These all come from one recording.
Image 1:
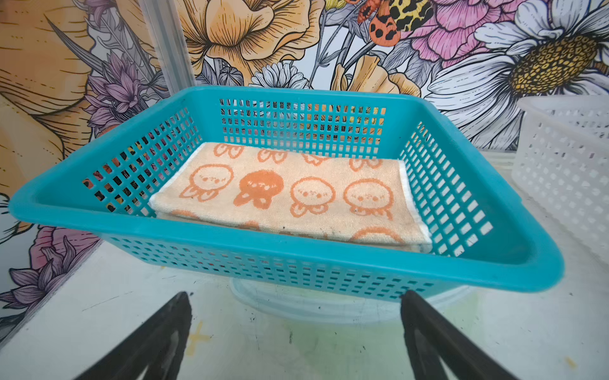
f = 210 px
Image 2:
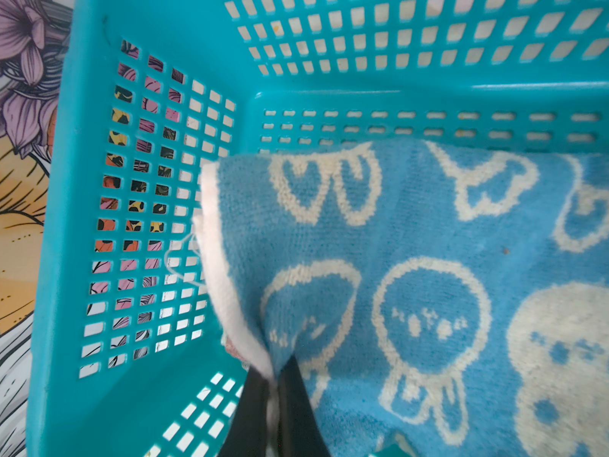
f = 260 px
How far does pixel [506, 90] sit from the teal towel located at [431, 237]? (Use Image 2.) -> 8.9cm
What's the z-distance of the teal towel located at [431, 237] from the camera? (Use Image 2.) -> 11.6cm
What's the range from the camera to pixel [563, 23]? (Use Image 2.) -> 11.3cm
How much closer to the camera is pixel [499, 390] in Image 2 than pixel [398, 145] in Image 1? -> 19.9cm
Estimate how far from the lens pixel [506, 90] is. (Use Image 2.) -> 14.2cm
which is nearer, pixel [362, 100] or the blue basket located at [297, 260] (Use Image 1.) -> the blue basket located at [297, 260]
